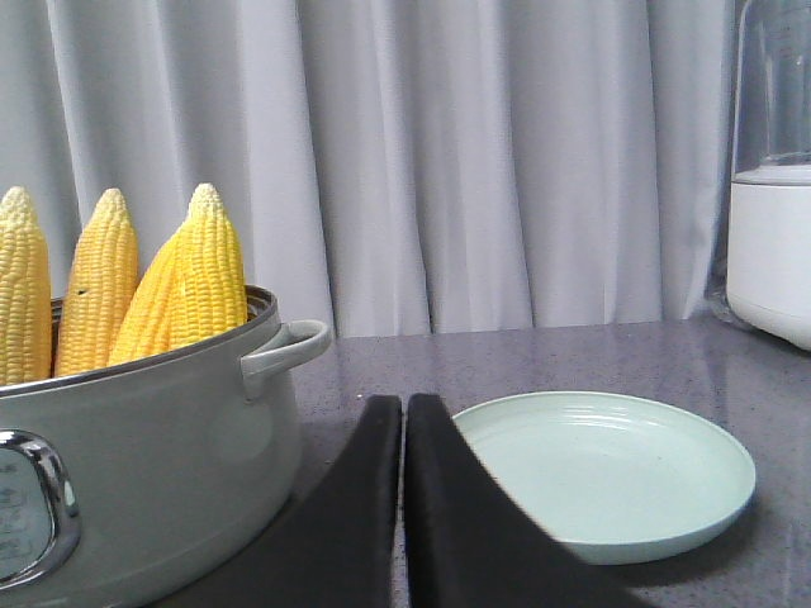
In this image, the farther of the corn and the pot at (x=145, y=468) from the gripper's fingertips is the corn.
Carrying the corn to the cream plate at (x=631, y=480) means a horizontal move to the right in the frame.
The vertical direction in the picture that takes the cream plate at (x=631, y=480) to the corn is up.
